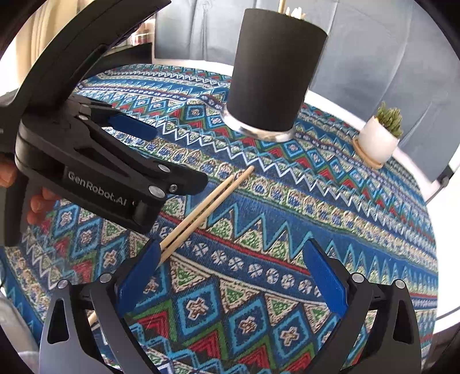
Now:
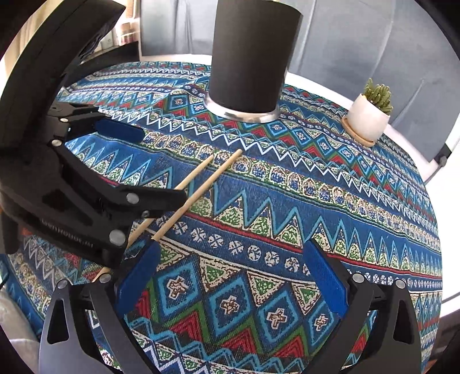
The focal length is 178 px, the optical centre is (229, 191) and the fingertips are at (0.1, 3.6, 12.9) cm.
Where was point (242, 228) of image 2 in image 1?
[261, 252]
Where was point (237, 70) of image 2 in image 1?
[257, 86]
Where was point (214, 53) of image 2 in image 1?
[235, 65]
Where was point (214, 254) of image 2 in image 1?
[234, 276]
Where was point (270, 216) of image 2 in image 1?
[287, 240]
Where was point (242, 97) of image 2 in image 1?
[261, 114]
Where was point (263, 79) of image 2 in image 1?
[284, 98]
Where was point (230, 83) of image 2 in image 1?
[250, 99]
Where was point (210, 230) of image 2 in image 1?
[230, 253]
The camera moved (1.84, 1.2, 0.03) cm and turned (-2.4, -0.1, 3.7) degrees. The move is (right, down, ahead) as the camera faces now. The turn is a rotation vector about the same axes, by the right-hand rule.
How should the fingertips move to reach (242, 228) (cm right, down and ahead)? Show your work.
Same point in image 1: (261, 252)
Lens distortion: too large to triangulate
Estimated depth ≈ 13.4 cm
Right of the camera = (x - centre x) × depth / focal length = (242 - 229) × 13.4 / 178 = 1.0 cm
Down from the camera = (y - centre y) × depth / focal length = (228 - 191) × 13.4 / 178 = 2.8 cm
Offset = (right, down, depth) - fingertips = (1.0, 2.8, 13.4) - (0.1, 3.6, 12.9) = (0.9, -0.8, 0.5) cm
Between the fingers? maybe
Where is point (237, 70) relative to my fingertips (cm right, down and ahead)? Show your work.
Same point in image 1: (257, 86)
Lens distortion: too large to triangulate
Estimated depth ≈ 17.2 cm
Right of the camera ≈ 0.9 cm
Down from the camera ≈ -14.1 cm
Offset = (right, down, depth) - fingertips = (0.9, -14.1, 17.2) - (0.1, 3.6, 12.9) = (0.8, -17.7, 4.3) cm
Between the fingers? no
